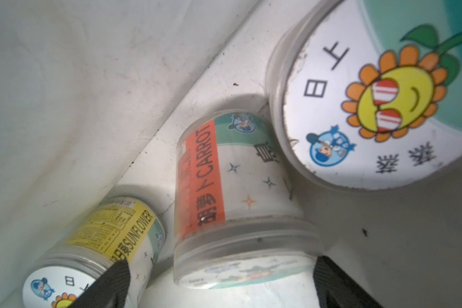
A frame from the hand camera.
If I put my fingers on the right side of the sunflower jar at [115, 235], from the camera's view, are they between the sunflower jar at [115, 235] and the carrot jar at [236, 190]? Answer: yes
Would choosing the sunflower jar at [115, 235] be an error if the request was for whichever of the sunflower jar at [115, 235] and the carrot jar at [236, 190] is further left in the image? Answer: no
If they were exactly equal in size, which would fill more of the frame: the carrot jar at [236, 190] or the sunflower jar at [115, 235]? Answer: the carrot jar
